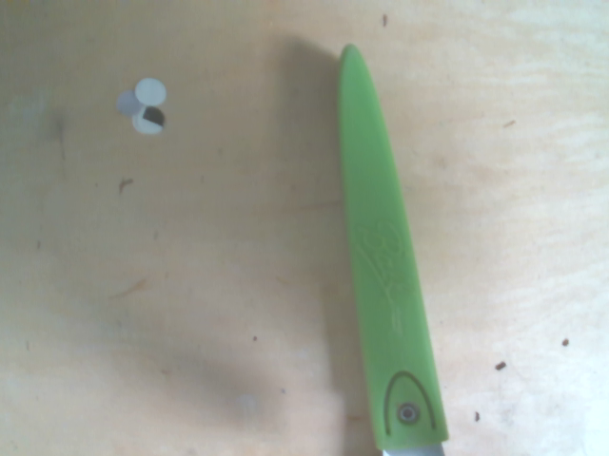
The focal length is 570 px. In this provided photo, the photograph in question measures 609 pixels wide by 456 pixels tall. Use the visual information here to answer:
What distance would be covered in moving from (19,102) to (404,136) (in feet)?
0.36

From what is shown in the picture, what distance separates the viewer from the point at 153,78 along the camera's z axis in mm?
167

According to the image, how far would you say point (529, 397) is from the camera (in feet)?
0.56

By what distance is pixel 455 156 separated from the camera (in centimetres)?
16.8

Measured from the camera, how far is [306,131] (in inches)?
6.60

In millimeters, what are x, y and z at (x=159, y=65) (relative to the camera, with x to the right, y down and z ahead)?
(-42, -47, 166)

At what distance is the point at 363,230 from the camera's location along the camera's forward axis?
14.9 cm

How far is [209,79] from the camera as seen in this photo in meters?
0.17

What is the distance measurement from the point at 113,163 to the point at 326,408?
9.5cm

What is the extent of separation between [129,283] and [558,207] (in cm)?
12.7

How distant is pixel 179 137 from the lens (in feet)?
0.55

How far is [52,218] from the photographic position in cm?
16.8

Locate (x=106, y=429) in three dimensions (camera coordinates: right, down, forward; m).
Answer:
(-0.058, 0.059, 0.172)

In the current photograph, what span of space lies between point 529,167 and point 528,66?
0.095 feet

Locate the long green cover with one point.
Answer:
(383, 272)
